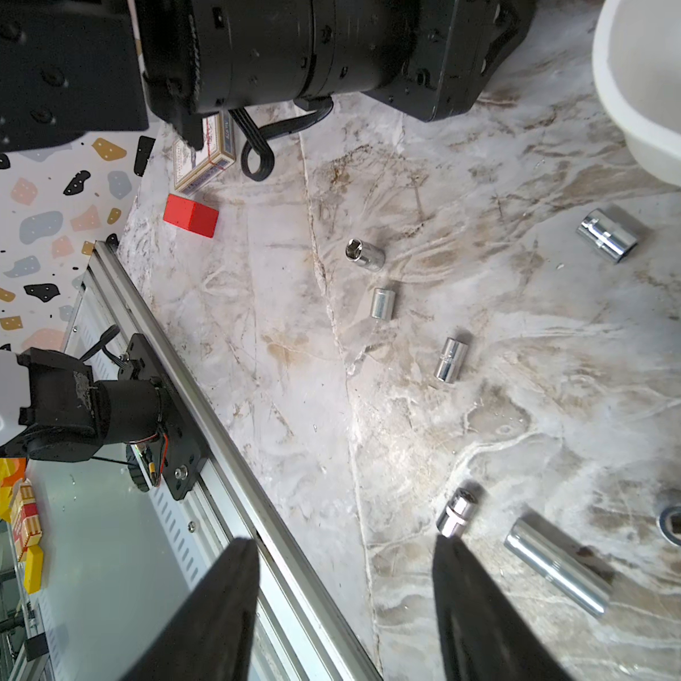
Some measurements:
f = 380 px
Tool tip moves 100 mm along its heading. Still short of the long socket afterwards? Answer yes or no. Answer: No
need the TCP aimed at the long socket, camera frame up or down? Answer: Down
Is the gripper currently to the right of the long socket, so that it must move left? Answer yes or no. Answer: No
